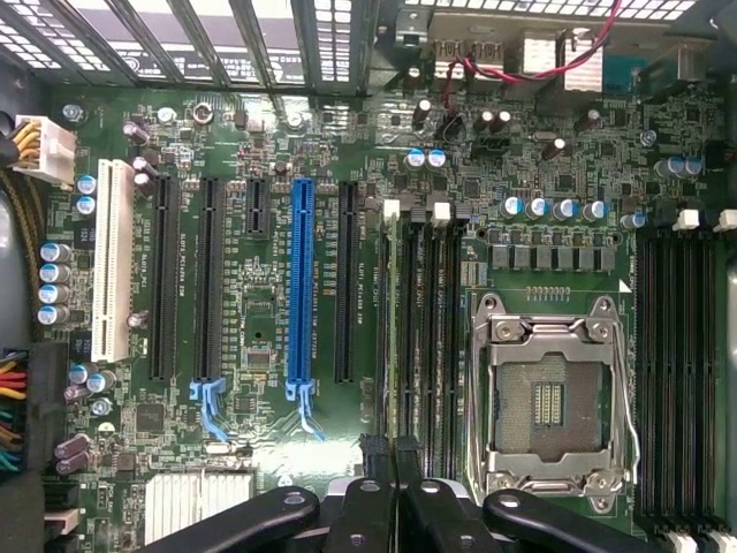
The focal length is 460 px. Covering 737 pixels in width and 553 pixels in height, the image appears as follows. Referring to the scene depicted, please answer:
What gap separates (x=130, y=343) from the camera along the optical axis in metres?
0.203

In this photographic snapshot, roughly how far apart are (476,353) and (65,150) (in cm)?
20.2

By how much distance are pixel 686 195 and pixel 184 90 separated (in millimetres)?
247

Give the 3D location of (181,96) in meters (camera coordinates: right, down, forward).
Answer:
(-0.086, -0.086, 0.208)

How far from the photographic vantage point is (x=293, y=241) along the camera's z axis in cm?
20.1

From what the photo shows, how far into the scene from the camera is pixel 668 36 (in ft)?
0.629

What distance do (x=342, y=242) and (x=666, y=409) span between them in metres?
0.173

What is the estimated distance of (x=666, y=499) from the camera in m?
0.212

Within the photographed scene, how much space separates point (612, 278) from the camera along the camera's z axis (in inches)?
8.57

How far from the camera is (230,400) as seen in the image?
206 millimetres

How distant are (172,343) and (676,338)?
0.781 feet

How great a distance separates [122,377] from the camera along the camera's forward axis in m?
0.203

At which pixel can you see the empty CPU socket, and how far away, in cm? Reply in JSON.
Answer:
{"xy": [553, 398], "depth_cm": 21.1}

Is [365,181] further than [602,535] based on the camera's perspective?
Yes

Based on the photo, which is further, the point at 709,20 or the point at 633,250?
the point at 633,250

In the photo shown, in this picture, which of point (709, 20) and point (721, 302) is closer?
point (709, 20)

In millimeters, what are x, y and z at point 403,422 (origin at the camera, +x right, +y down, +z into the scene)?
(16, 64, 208)

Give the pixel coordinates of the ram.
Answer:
[392, 334]

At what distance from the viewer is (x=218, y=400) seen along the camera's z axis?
0.205m
